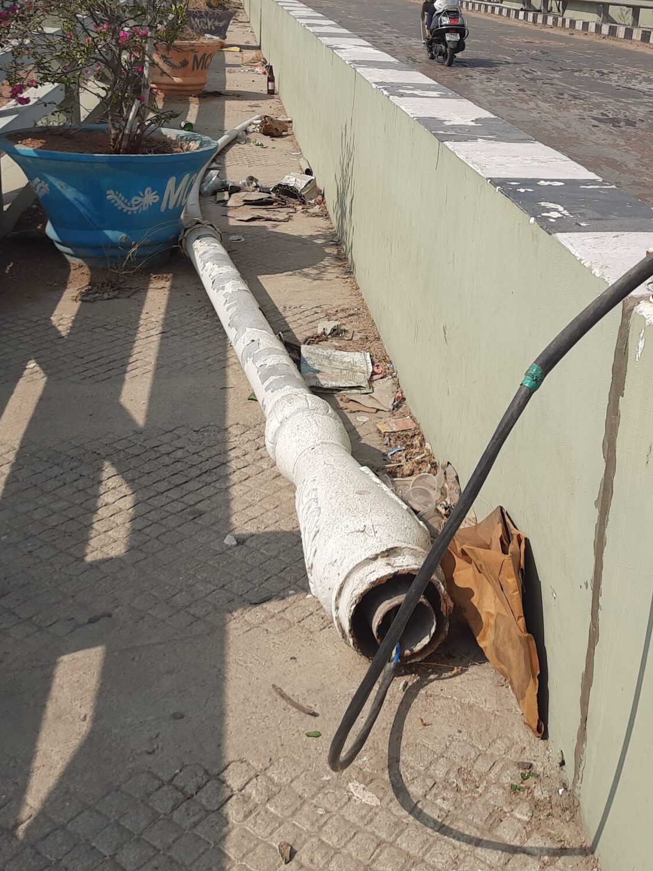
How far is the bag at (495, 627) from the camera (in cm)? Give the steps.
Endpoints: (503, 509), (527, 725)
Physical size ≈ 43.5 cm
Apparent size = √((527 - 503)² + (725 - 509)²) = 217 px
Focal length ≈ 1040 px
Distance = focal length · physical size / apparent size = 1040 · 43.5 / 217 = 208.5 cm
